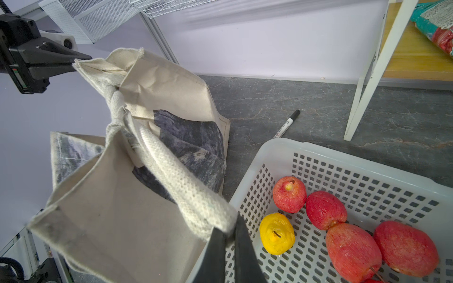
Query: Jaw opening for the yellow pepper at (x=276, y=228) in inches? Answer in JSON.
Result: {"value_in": 2.1}
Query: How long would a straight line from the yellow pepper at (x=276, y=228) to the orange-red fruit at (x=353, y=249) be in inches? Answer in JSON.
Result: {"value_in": 3.6}
